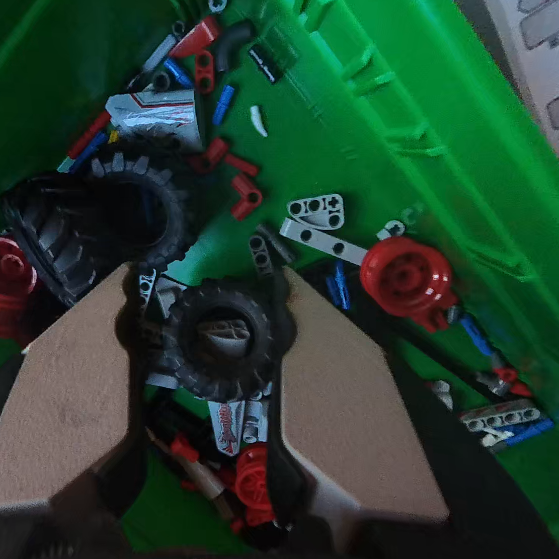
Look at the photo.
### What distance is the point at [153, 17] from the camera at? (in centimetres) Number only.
15

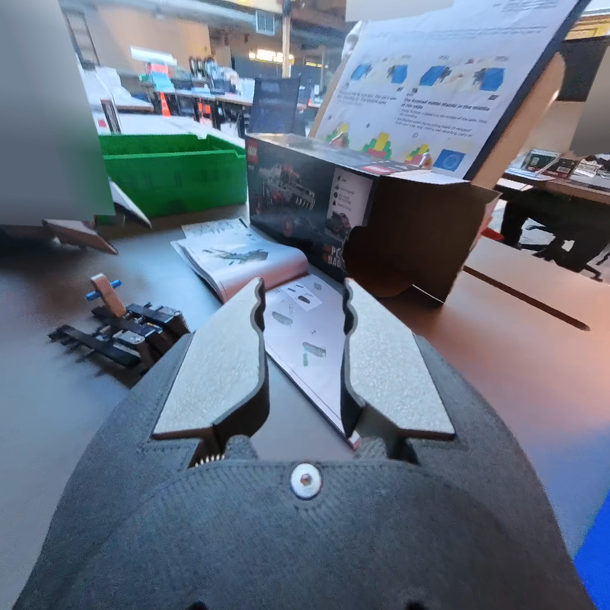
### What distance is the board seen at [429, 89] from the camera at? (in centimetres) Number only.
36

